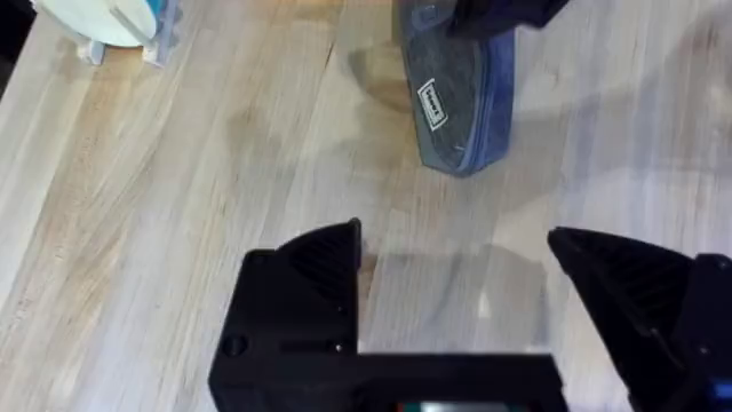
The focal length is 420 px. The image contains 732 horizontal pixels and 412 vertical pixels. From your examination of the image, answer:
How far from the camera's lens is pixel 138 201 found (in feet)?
1.264

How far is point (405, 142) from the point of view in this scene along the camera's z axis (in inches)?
14.84

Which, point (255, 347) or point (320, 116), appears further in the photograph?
point (320, 116)

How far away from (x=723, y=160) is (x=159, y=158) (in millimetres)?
499

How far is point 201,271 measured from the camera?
36.8 centimetres

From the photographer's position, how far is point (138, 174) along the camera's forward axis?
0.391 meters

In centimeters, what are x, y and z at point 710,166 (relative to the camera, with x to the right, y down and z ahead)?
(29.5, -3.7, 35.3)

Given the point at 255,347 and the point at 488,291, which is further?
the point at 488,291

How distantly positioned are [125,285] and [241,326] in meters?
0.301

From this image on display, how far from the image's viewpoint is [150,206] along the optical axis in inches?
15.11

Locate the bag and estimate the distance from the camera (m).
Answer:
(456,102), 0.319 m

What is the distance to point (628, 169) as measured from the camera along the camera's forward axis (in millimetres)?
358

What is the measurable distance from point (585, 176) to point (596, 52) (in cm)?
12.0

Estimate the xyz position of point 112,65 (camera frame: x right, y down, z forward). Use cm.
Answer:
(-25.0, -14.5, 41.6)

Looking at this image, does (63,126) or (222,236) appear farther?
(63,126)

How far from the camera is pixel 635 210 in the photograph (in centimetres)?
35.1

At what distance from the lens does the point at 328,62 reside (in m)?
0.398

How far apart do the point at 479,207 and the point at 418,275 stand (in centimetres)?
7.9
